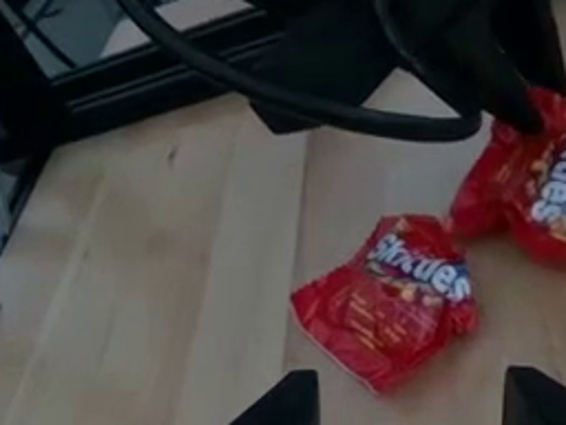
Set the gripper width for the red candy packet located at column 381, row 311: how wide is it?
About 64 mm across.

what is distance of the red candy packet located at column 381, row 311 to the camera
278 mm.

